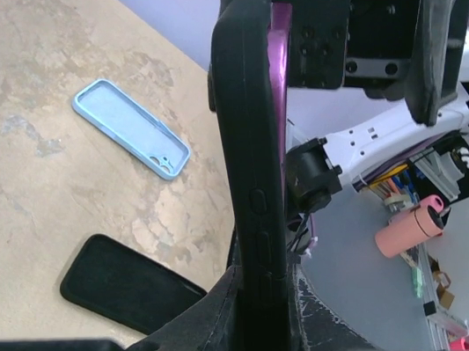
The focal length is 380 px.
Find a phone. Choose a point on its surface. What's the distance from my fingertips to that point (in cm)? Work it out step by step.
Where the fingertips would meet: at (268, 272), depth ≈ 14.8 cm
Phone: at (118, 283), depth ≈ 37.9 cm
Ahead = object depth − fingertip depth = 37.9 − 14.8 = 23.1 cm
Right of the fingertips ≈ -16.3 cm
Down from the fingertips ≈ 5.1 cm
Distance = √(ahead² + right² + down²) = √(23.1² + (-16.3)² + 5.1²) = 28.7 cm
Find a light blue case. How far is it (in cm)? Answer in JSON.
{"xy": [105, 106], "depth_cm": 48.4}
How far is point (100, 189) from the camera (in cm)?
42.4
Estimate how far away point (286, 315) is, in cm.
10.1
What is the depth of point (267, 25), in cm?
7.4
